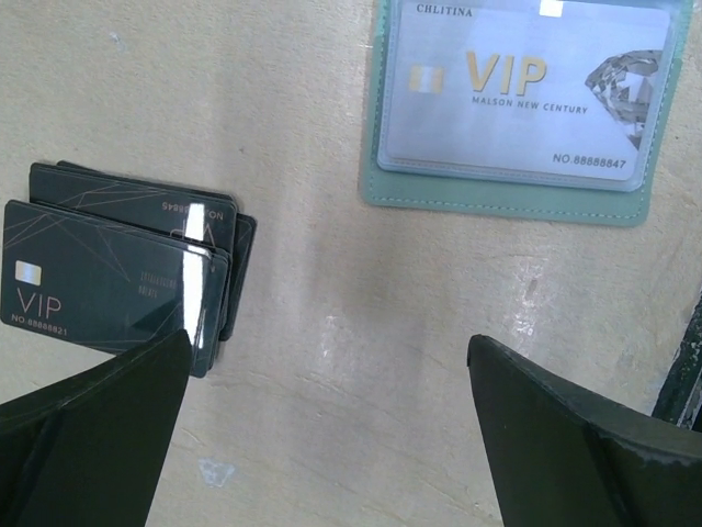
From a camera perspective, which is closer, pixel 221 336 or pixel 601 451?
pixel 601 451

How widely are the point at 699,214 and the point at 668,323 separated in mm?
43

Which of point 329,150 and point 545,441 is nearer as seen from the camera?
point 545,441

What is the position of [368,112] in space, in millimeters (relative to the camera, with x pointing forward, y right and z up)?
(174, 6, 56)

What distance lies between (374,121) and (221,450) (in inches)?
6.34

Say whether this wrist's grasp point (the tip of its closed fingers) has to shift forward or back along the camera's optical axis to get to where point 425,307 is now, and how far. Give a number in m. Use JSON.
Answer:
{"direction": "forward", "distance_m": 0.043}

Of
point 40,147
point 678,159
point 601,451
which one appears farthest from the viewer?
point 40,147

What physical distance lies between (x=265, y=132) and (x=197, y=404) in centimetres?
12.4

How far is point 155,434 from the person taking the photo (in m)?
0.121

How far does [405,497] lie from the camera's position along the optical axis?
0.215 meters

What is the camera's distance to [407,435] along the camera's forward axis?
0.678ft

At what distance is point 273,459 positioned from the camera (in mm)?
216

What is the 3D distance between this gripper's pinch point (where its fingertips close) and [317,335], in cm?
5.1

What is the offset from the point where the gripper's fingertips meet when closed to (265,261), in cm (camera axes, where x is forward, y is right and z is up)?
(4.4, -2.7, 2.6)

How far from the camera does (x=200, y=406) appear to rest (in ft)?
0.696

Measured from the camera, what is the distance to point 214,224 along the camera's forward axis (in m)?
0.185

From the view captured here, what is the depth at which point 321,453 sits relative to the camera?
8.38 inches

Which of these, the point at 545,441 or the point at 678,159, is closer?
the point at 545,441

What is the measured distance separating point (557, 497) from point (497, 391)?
0.116ft

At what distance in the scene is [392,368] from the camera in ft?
0.654

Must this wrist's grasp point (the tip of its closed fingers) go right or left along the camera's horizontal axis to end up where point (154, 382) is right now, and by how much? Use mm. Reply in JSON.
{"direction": "left", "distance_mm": 43}

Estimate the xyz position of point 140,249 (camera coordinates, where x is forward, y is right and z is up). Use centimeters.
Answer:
(18.5, -8.3, 0.5)

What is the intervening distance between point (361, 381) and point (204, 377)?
7.0cm

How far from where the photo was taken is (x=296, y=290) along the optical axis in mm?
194

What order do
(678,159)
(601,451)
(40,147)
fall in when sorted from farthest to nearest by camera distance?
(40,147)
(678,159)
(601,451)

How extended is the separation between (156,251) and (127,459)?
9.7 centimetres

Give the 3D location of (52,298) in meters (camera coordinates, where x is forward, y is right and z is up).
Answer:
(0.194, -0.124, -0.014)
